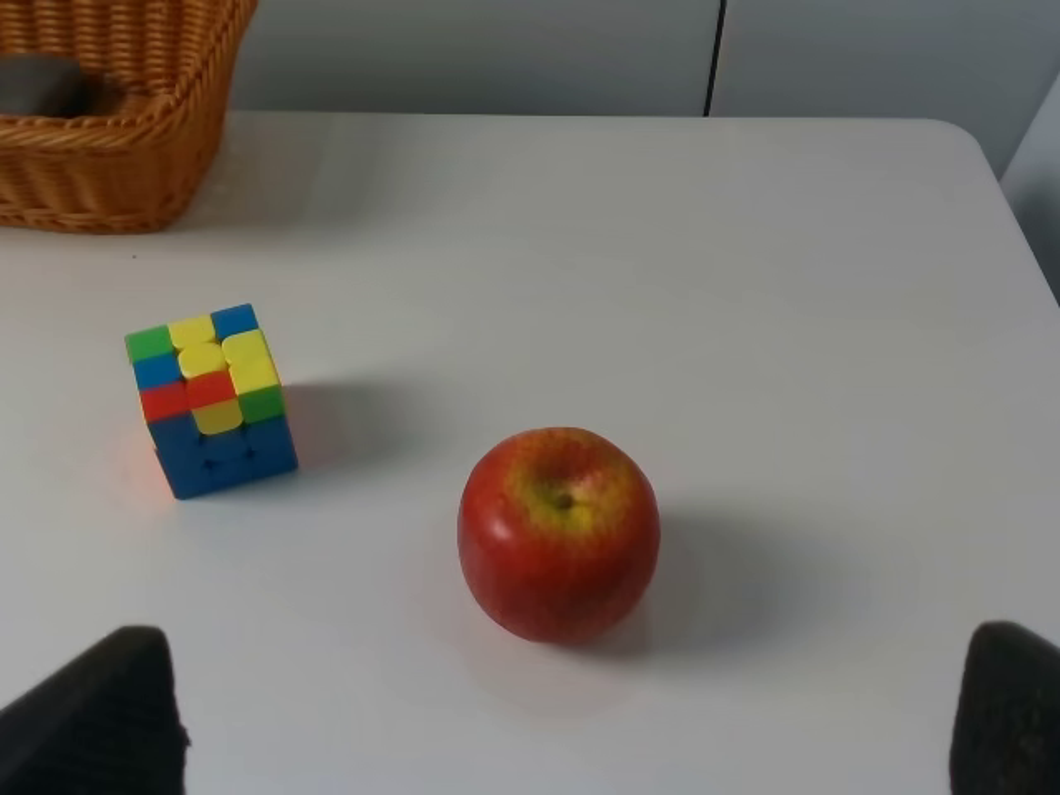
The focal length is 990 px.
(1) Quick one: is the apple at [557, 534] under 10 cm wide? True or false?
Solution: true
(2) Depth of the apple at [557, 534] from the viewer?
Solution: 35.0 cm
